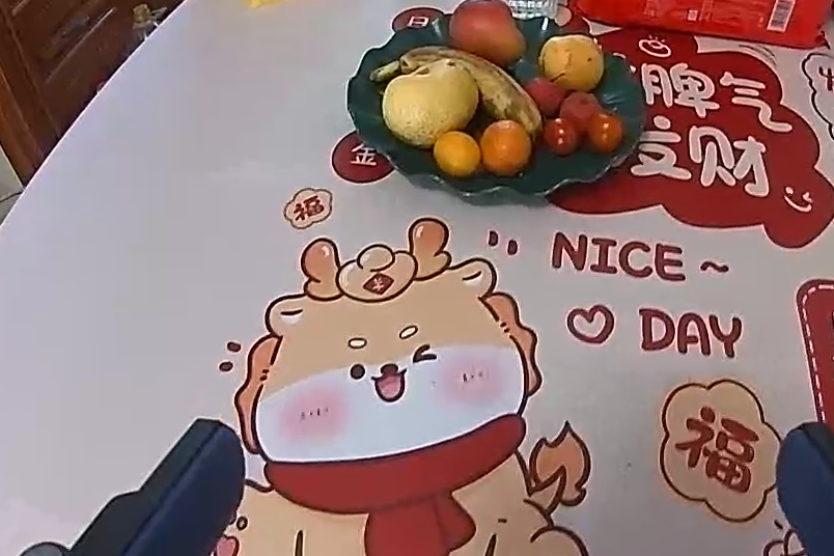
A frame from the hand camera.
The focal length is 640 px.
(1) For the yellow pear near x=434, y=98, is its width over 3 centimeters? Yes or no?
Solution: yes
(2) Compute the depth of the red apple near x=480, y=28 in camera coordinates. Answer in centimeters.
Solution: 51.3 centimeters
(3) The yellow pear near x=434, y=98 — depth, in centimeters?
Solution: 44.8 centimeters
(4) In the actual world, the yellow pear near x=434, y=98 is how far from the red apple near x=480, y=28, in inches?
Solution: 4.1 inches
